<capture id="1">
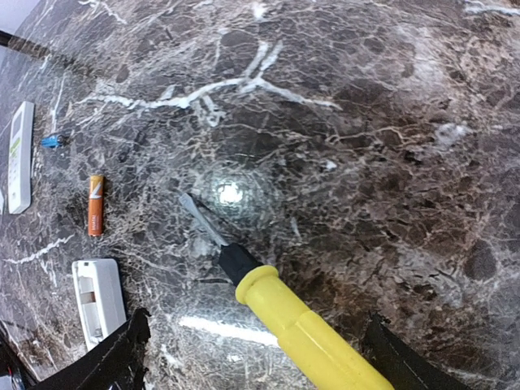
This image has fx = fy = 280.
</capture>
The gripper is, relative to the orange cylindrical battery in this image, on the right.
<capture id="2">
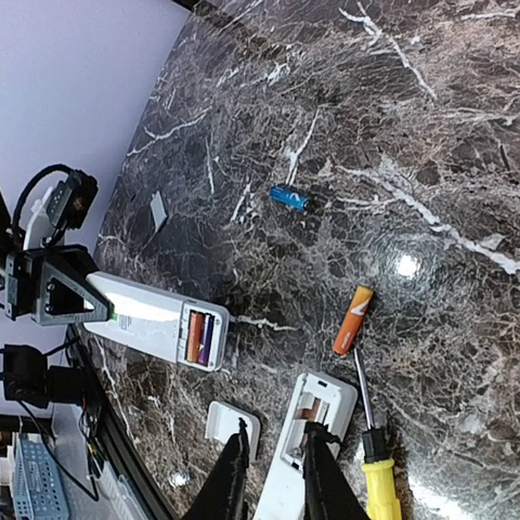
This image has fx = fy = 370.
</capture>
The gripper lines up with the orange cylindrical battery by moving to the right.
